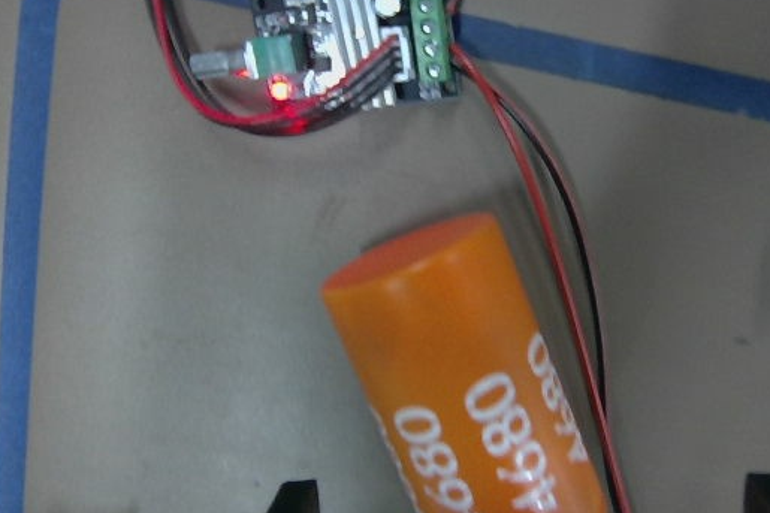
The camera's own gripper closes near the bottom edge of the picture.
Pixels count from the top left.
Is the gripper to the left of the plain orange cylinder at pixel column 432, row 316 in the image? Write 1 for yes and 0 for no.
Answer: 0
